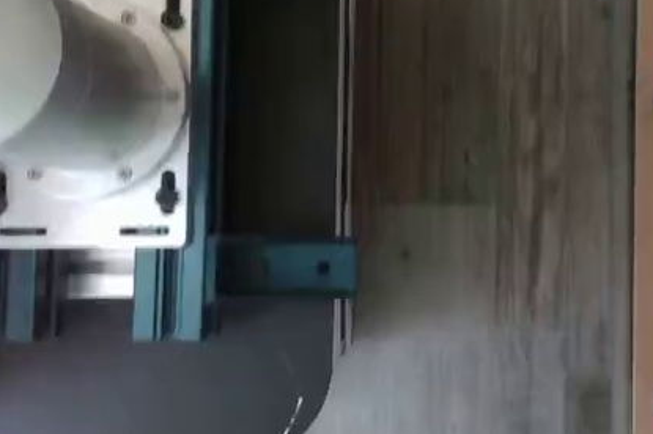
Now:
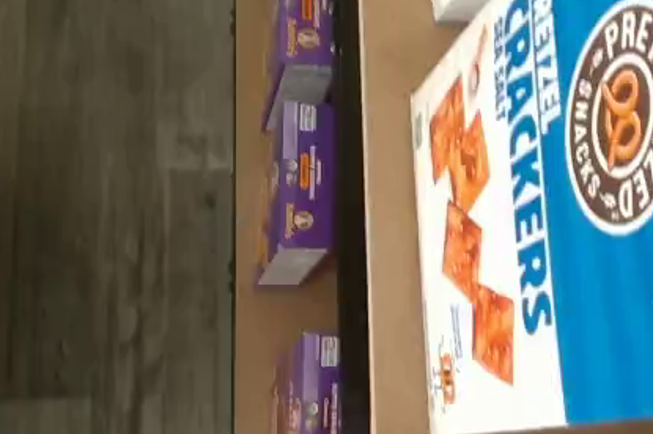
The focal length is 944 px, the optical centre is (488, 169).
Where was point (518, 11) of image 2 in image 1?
out of view
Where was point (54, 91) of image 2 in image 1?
out of view
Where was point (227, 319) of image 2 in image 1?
[624, 137]
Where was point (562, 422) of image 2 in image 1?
out of view
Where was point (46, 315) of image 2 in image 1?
[453, 123]
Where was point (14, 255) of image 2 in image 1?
[424, 63]
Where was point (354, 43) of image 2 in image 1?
out of view
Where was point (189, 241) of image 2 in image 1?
[586, 54]
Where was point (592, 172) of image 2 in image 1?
out of view
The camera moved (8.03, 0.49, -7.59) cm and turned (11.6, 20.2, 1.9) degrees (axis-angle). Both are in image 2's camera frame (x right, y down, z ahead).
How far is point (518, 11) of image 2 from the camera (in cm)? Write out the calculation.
Same point in image 1: out of view, so can't triangulate
Depth by eye ≈ 28.7 cm
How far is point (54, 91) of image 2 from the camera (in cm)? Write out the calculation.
Same point in image 1: out of view, so can't triangulate
Depth by eye ≈ 106.0 cm
